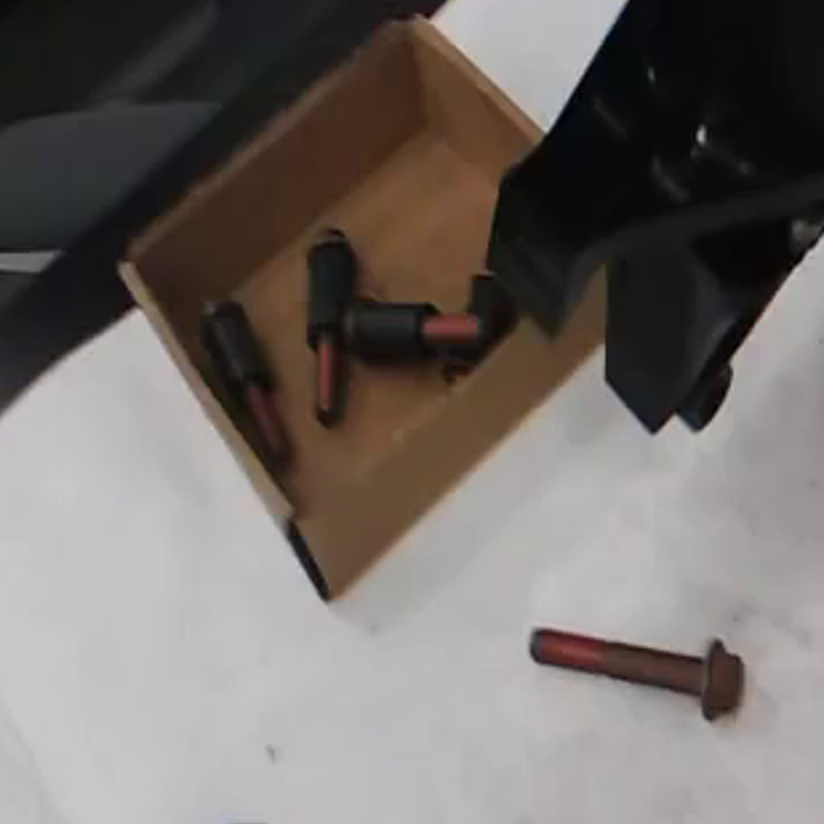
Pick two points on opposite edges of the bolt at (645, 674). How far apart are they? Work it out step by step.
Real span ≈ 5.7 cm
Edges: (554, 667), (745, 682)
Span in pixels = √((745 - 554)² + (682 - 667)²) = 192 px
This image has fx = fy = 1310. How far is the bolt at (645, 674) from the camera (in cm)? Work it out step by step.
Depth = focal length · real span / span in pixels = 1310 · 5.7 / 192 = 38.9 cm
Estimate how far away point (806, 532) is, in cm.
39.7
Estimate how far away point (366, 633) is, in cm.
41.4
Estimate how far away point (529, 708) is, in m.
0.388
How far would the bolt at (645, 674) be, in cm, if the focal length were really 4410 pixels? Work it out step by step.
Depth = focal length · real span / span in pixels = 4410 · 5.7 / 192 = 130.9 cm
